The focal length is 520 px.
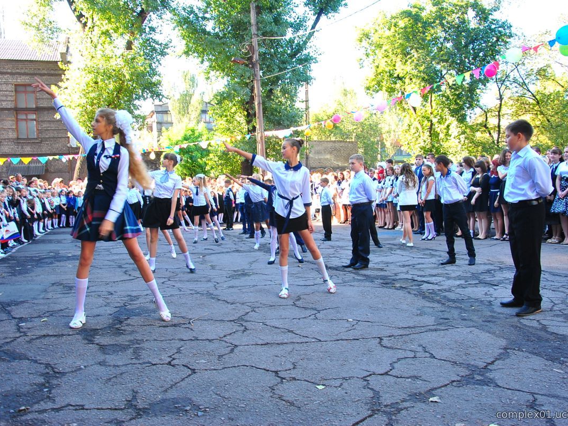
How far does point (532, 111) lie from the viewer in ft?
114

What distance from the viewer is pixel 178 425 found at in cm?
283

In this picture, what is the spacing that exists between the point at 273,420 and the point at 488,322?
2.86 meters

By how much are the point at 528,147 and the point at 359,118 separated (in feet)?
38.0

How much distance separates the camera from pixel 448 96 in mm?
31624

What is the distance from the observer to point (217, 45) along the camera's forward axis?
25637 millimetres

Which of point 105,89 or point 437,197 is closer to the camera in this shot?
point 437,197

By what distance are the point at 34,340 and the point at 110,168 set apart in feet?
5.25

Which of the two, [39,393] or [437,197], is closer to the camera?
[39,393]

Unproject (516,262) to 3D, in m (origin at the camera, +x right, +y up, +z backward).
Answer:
(2.43, -0.52, -5.49)

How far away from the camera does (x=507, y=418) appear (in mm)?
2916

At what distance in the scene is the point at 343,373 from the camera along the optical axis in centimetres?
363

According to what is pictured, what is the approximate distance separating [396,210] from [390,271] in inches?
341

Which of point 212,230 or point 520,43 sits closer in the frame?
point 212,230

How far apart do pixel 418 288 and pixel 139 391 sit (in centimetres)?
435

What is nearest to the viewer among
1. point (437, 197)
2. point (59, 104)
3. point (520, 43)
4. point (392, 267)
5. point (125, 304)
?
point (59, 104)

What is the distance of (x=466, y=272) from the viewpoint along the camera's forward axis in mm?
7849

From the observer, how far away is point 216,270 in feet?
28.3

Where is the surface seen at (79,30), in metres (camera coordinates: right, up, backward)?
(-9.93, 8.86, -25.30)

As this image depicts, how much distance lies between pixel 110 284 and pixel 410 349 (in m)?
4.58

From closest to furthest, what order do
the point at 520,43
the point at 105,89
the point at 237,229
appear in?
the point at 237,229
the point at 105,89
the point at 520,43

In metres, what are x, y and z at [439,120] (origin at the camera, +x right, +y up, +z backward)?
(9.78, 5.79, -32.87)

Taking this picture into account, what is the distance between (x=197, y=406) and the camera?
3085mm
